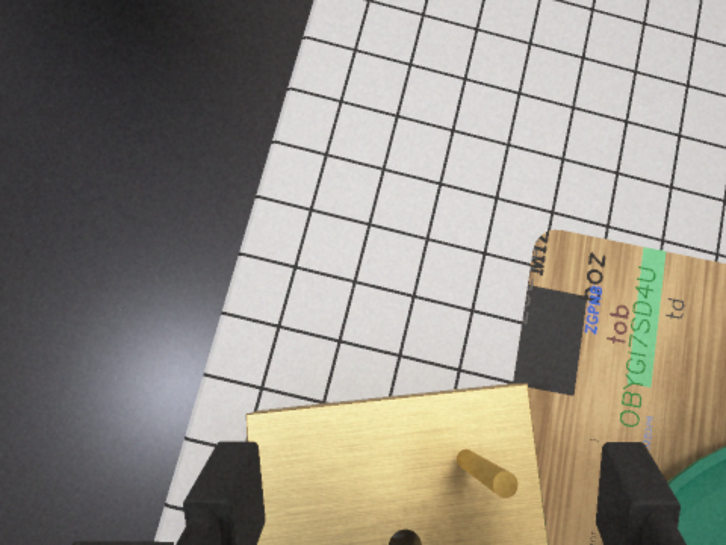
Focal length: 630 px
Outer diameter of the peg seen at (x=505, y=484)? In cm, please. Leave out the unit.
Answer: 0.7
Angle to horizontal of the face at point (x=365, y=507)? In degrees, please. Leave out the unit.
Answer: 0
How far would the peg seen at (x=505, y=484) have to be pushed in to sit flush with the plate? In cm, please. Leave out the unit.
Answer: 6.2
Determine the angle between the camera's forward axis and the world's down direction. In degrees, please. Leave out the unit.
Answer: 10
